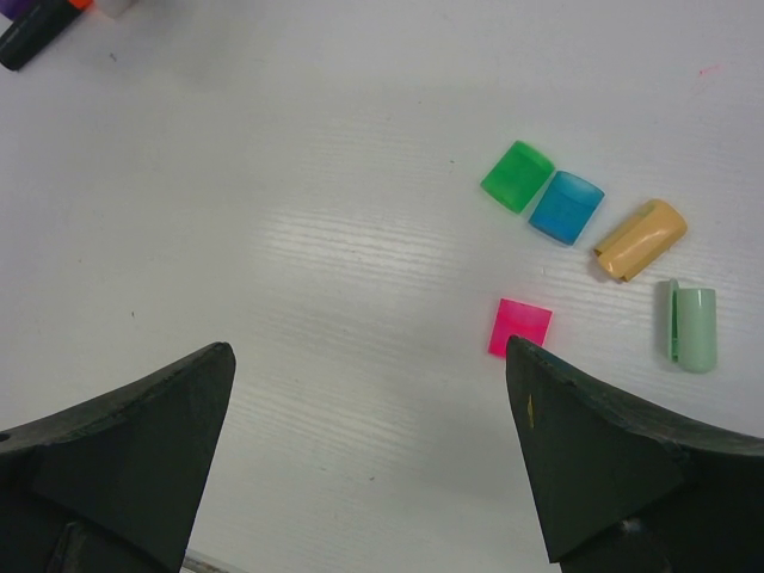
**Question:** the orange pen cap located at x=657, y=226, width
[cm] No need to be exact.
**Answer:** Looks like 2 cm.

